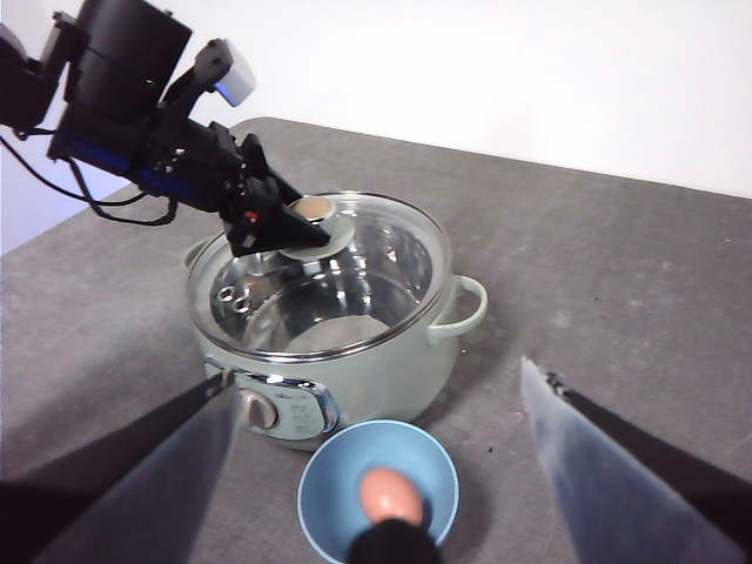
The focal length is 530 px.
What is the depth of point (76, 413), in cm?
54.4
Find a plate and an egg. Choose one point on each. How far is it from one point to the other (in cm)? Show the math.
Plate: at (323, 494), depth ≈ 41.8 cm
Egg: at (393, 494), depth ≈ 40.6 cm
Difference in the image plane ≈ 5.5 cm
Depth difference = 41.8 - 40.6 = 1.2 cm
Straight-line distance = √(difference in the image plane² + depth difference²) = √(5.5² + 1.2²) = 5.6 cm
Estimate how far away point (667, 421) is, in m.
0.474
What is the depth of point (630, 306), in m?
0.588
